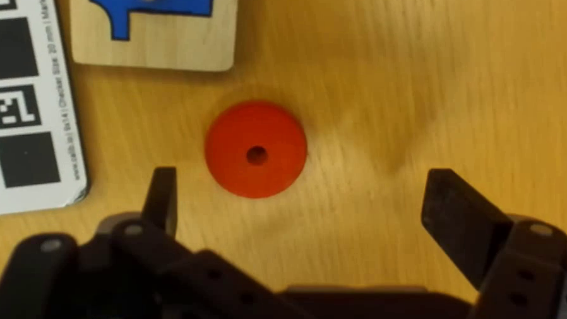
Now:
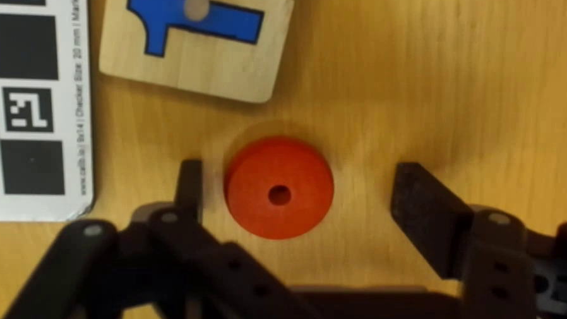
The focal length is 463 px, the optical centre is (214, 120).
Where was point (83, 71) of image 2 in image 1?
[60, 64]
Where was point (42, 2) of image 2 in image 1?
[13, 6]
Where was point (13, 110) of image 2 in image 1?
[2, 108]
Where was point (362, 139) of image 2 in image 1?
[327, 94]
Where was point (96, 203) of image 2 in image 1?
[91, 186]
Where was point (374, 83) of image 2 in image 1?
[329, 39]
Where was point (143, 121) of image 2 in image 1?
[122, 104]
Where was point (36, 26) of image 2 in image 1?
[11, 29]
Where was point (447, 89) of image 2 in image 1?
[399, 36]
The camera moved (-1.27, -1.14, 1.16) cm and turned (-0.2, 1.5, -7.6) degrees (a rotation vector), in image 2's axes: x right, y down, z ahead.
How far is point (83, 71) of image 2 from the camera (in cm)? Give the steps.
Same point in image 1: (60, 64)
Lens distortion: small
Corrected for the turn = (60, 64) rotated by (0.2, -1.5, 7.6) degrees = (55, 41)
Disparity in y = 41 − 71 = -30 px
Pixels from centre = 41 − 120 = -79 px
Depth = (focal length × move down − pixels from centre × move ahead) ÷ disparity = (463 × (-1.14) − (-79) × 1.16) ÷ (-30) = (-527.82 − (-91.64)) ÷ (-30) = -436.18 ÷ (-30) = 14.5 cm
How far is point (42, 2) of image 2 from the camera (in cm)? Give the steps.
Same point in image 1: (13, 6)
Lens distortion: small
Corrected for the turn = (13, 6) rotated by (0.2, -1.5, 7.6) degrees = (16, -24)
Disparity in x = 16 − 42 = -26 px
Pixels from centre = 16 − 214 = -198 px
Depth = (focal length × move right − pixels from centre × move ahead) ÷ disparity = (463 × (-1.27) − (-198) × 1.16) ÷ (-26) = (-588.01 − (-229.68)) ÷ (-26) = -358.33 ÷ (-26) = 13.8 cm
